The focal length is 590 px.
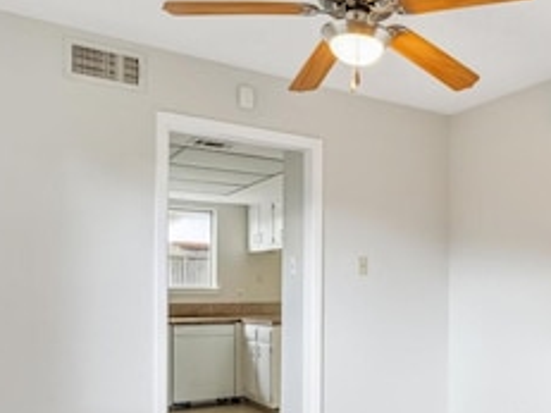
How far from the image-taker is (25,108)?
3.25 m

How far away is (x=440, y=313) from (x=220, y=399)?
3.13 m

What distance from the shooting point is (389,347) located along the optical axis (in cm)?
387

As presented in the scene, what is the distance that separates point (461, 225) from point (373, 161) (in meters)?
0.78

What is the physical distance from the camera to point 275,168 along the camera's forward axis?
573cm

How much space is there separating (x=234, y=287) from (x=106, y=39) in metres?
4.48

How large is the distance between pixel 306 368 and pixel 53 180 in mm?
1710

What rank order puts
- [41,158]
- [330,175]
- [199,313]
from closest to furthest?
[41,158] → [330,175] → [199,313]

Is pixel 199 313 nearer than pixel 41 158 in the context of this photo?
No

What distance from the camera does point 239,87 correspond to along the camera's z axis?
3689mm

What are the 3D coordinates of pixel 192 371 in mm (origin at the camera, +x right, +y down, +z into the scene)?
(-774, 1699, 6194)

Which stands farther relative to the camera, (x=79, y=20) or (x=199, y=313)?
(x=199, y=313)

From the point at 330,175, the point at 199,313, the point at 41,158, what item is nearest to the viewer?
the point at 41,158

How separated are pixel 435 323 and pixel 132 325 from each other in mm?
2004

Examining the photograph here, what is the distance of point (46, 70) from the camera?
3.31m

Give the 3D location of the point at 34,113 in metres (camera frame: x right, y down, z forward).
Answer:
(-1.05, -0.39, 3.26)

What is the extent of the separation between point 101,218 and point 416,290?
1999 millimetres

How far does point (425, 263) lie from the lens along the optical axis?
13.3 feet

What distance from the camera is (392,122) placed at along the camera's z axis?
13.5 ft

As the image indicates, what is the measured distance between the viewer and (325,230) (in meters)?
3.80

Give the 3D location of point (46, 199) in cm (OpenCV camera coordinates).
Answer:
(-102, 1, 321)

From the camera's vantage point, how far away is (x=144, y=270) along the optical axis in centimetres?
333
